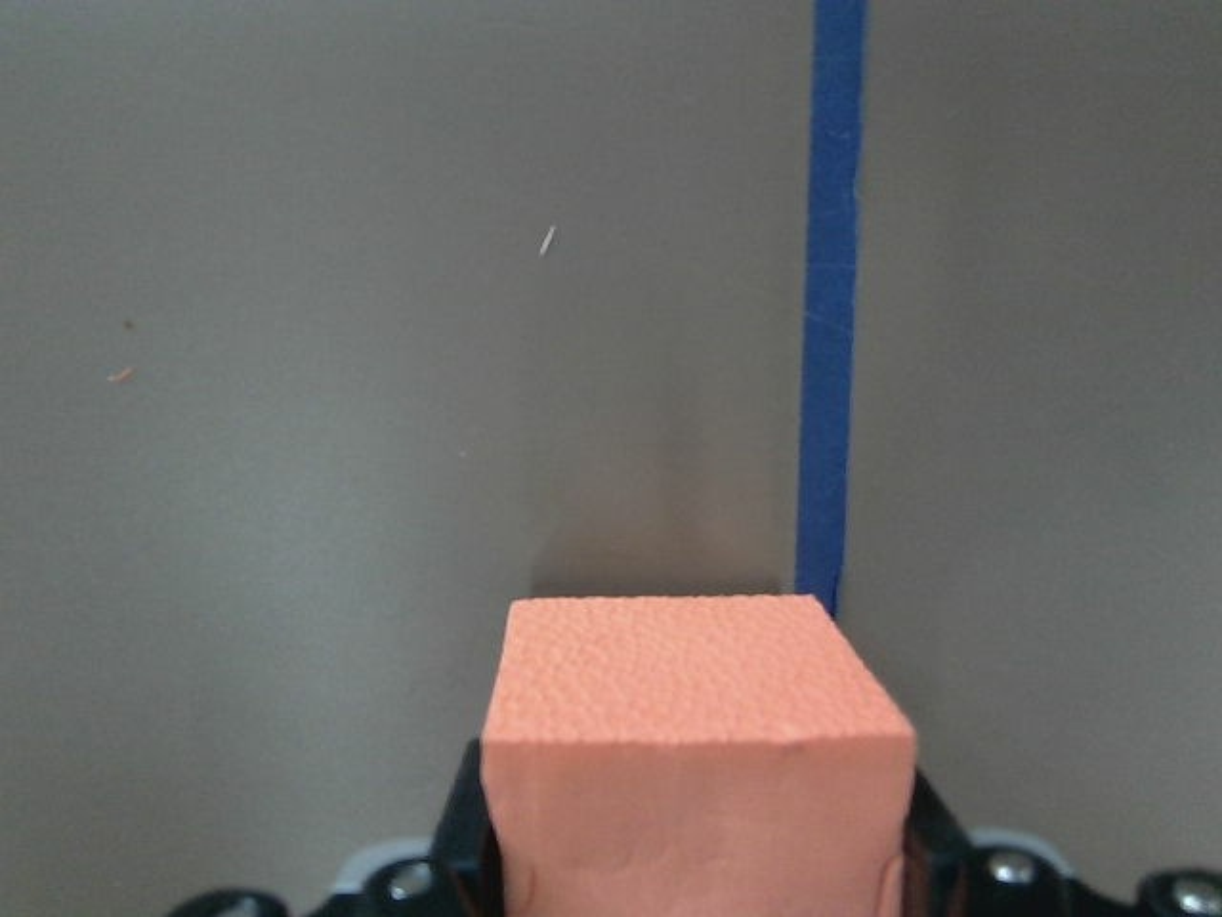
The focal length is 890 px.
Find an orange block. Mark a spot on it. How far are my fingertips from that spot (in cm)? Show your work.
Where the fingertips would meet: at (681, 781), depth: about 16.0 cm
Orange block: at (697, 755), depth: about 11.6 cm
Forward = object depth - fingertip depth = 11.6 - 16.0 = -4.4 cm
Right of the fingertips: about -0.1 cm
Down from the fingertips: about -1.9 cm
Straight-line distance = sqrt(forward^2 + right^2 + down^2) = sqrt((-4.4)^2 + (-0.1)^2 + (-1.9)^2) = 4.8 cm
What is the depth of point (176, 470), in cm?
17.9
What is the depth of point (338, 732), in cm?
18.6
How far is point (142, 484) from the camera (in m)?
0.179
